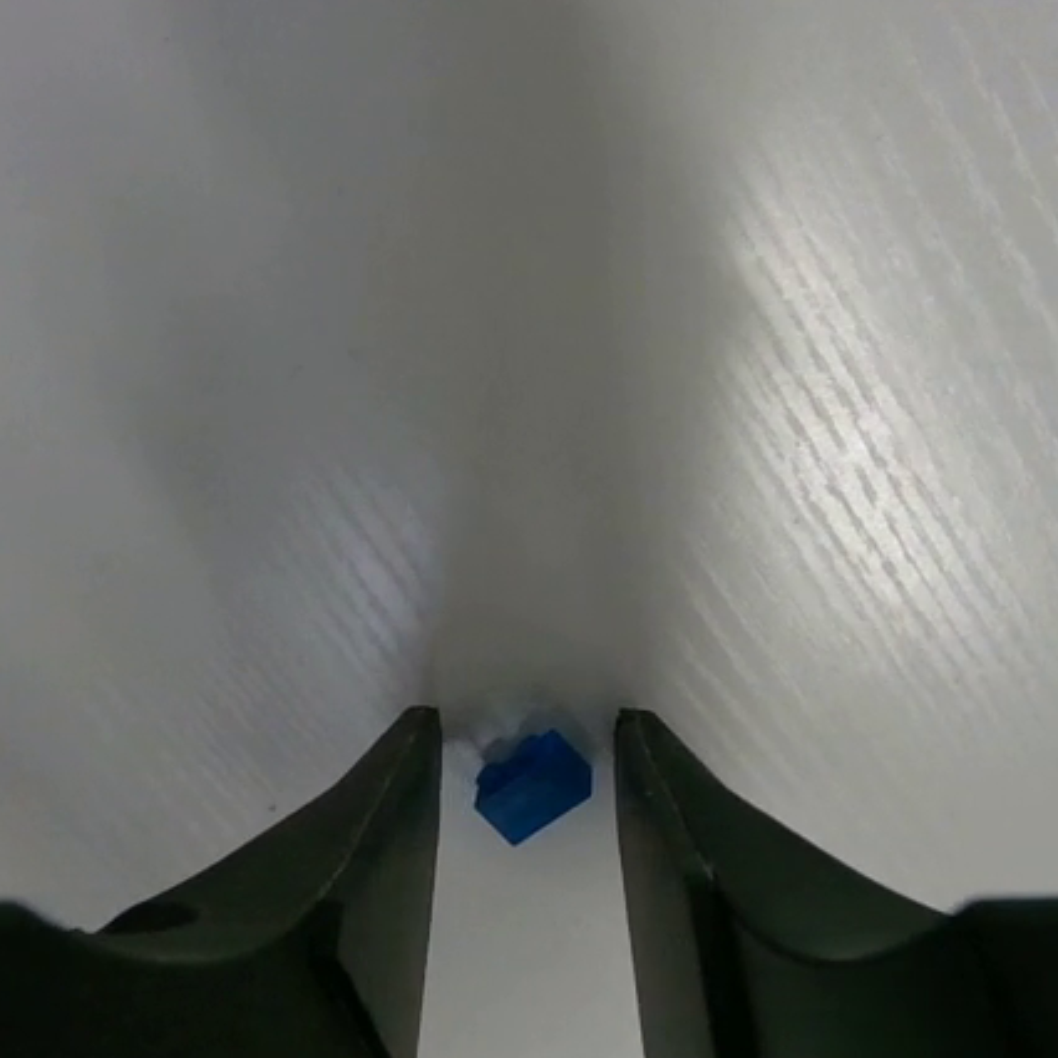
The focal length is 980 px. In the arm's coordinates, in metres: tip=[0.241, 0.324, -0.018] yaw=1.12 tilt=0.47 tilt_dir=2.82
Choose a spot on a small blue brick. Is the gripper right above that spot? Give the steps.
Small blue brick: pixel (540, 783)
Where the gripper would land: (526, 728)
Offset right in the picture ~ 0.003 m
Offset up in the picture ~ -0.005 m
Picture right, in the arm's axes = (cos(yaw), sin(yaw)) = (cos(1.12), sin(1.12)) = (0.436, 0.900)
Picture up, in the arm's axes = (-sin(yaw), cos(yaw)) = (-0.900, 0.436)
Move = offset right * picture right + offset up * picture up = 0.003 * (0.436, 0.900) + (-0.005) * (-0.900, 0.436) = (0.006, 0.001) m
Goal = tip + move = (0.241, 0.324) + (0.006, 0.001) = (0.247, 0.325) m
Distance to move = sqrt(0.006**2 + 0.001**2) = 0.006 m
Lined up (within 0.02 m)? 0.006 < 0.02, so yes
